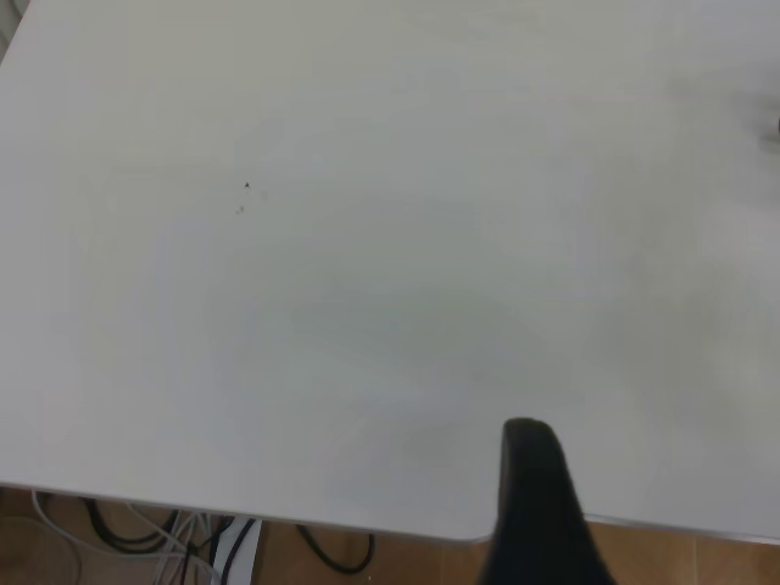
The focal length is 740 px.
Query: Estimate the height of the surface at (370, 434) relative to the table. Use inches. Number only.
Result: 0.0
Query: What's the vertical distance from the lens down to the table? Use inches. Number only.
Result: 18.6
